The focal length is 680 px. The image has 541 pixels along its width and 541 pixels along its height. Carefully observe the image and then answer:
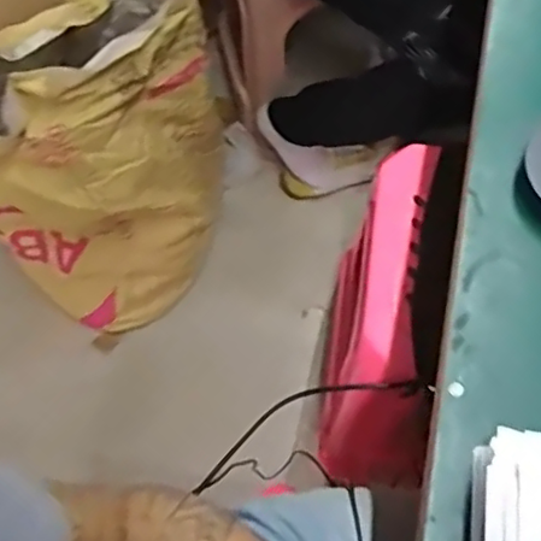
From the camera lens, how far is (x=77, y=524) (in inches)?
15.67

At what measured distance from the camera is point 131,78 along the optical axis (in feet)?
2.904

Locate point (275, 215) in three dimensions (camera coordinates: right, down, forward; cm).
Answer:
(1.6, -11.0, 130.1)

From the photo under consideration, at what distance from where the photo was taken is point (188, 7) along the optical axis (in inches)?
34.61

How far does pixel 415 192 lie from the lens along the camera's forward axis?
79.4 centimetres

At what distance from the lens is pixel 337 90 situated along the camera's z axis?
1.118 m

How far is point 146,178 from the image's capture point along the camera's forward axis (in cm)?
100.9

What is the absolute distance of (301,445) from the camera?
1.152 meters

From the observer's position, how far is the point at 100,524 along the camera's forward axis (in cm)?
41.4

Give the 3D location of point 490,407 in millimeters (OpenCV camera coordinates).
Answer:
(146, 87, 449)

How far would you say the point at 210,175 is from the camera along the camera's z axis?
3.845 ft

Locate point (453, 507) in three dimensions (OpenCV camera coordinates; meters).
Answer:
(0.114, 0.140, 0.430)
